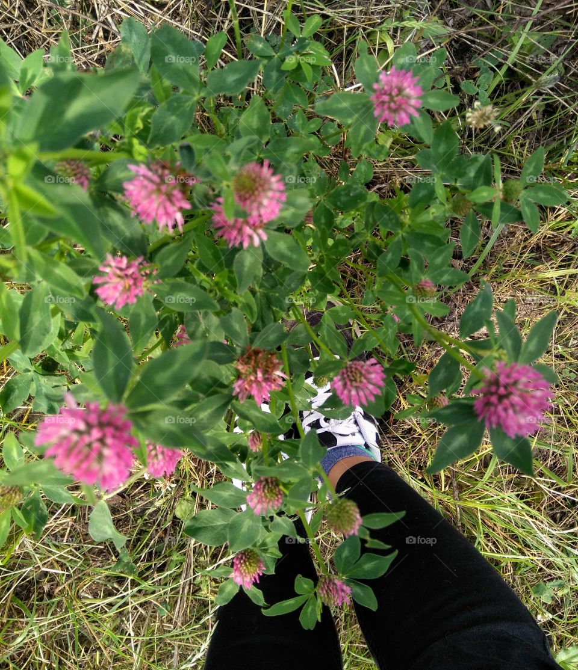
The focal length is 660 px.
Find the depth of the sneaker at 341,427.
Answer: 841mm.
